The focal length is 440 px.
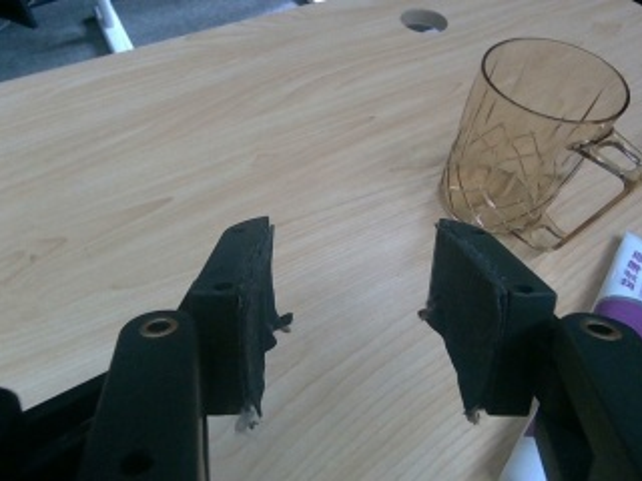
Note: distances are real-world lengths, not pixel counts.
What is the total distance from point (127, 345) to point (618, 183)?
1.230ft

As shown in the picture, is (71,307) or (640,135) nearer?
(71,307)

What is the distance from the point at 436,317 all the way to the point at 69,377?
0.685 ft

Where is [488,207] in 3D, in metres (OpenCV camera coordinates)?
(0.105, -0.021, 0.276)

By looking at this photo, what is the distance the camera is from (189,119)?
1.156 ft

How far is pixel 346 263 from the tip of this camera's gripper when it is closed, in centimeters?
16.5

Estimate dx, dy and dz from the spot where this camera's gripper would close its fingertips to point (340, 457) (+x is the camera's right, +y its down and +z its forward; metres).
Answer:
(0.002, 0.099, 0.098)

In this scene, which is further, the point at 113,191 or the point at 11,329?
the point at 113,191

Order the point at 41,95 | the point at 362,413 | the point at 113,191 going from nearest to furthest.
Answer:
the point at 362,413
the point at 113,191
the point at 41,95

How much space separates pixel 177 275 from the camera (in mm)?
267

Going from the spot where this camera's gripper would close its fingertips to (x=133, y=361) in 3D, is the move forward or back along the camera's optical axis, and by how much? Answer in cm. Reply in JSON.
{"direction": "back", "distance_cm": 5.1}

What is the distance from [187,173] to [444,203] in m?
0.19

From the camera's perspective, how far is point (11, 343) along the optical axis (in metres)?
0.24

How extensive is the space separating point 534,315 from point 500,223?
225mm

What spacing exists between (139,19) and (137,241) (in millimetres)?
1559

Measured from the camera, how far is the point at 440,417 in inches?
8.88

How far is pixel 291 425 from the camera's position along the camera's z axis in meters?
0.22

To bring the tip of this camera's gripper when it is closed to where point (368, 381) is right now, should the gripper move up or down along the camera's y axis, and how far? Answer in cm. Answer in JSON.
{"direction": "down", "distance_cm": 6.9}

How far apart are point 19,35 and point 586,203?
70.74 inches

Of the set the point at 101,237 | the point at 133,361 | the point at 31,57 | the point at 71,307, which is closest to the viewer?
the point at 133,361

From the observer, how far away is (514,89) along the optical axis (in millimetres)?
287

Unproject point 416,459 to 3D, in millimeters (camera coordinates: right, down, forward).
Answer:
(47, 108, 213)

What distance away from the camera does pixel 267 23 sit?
1.456ft

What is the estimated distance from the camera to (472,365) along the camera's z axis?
8.6 centimetres

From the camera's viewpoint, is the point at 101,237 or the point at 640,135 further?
the point at 640,135

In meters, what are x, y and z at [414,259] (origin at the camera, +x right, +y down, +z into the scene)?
(0.060, 0.012, 0.282)

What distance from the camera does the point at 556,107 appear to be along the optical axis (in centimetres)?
28.3
